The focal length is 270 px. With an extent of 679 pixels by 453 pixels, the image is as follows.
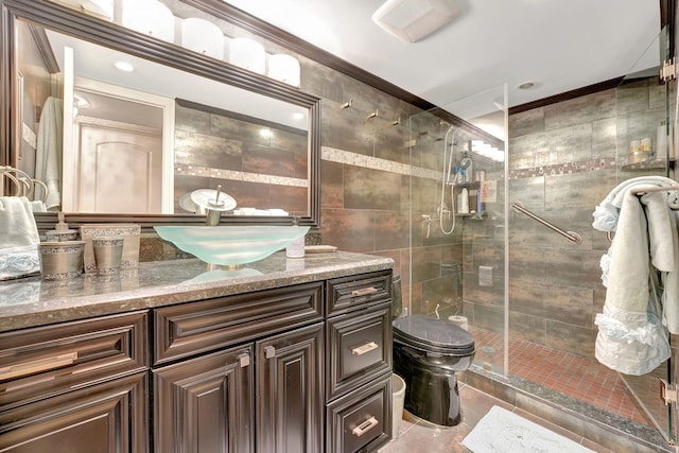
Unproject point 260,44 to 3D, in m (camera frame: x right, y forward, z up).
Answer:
(-0.44, 1.53, 1.02)

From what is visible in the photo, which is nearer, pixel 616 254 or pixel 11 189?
pixel 11 189

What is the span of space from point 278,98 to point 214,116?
39 centimetres

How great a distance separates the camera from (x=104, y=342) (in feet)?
2.15

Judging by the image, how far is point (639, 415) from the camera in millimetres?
1646

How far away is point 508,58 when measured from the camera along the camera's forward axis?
1.89m

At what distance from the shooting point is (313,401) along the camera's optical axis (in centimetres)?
102

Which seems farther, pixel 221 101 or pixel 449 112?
pixel 449 112

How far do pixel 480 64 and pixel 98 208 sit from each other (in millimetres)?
2387

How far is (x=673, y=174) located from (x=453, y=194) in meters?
1.35

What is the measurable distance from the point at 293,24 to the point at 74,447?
189 centimetres

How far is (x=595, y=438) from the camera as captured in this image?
1.49m

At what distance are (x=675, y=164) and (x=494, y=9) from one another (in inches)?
45.6

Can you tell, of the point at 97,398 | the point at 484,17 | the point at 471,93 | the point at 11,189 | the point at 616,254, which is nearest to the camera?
the point at 97,398

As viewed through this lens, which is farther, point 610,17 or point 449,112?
point 449,112

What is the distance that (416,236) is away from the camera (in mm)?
2463

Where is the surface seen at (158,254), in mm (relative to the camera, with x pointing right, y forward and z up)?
(-811, 1229, -124)

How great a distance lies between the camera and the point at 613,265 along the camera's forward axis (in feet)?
4.01

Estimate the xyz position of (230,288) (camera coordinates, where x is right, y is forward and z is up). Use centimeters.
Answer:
(-33, 82, -18)

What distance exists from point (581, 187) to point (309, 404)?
2869 mm

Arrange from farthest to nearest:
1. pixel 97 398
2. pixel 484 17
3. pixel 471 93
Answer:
pixel 471 93 → pixel 484 17 → pixel 97 398

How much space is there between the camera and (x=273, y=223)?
155cm

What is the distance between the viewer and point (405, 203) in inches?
94.9
